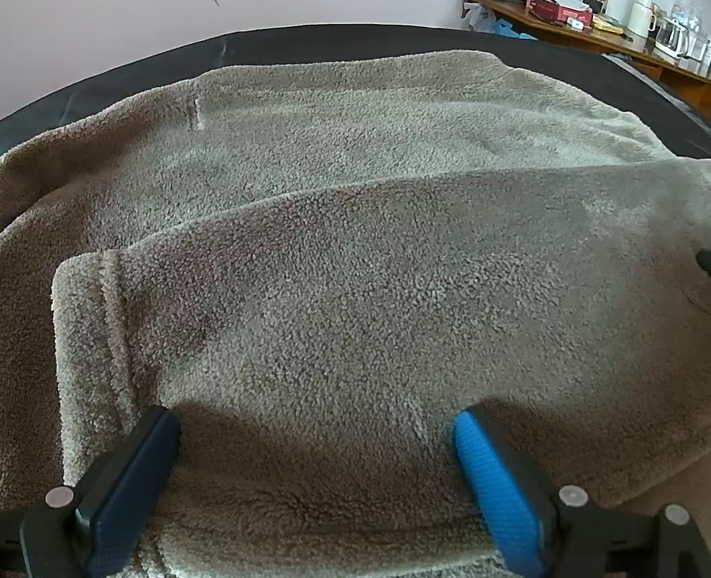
distance from the grey-brown fleecy towel located at [358, 280] to the cluttered wooden desk located at [592, 25] - 186.2 cm
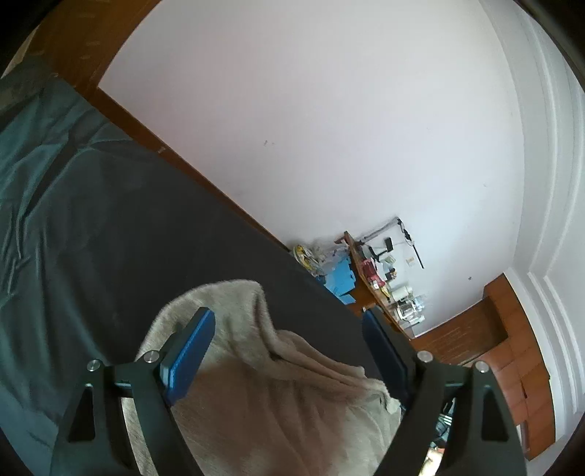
distance from the spot at pixel [253, 136] to the dark bed located at [109, 256] - 134.8 cm
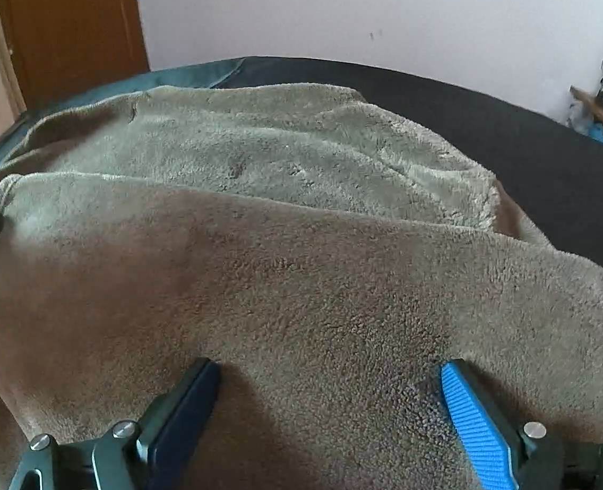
distance from the spot at pixel [312, 375] to the spot at pixel [356, 480] - 3.7 cm
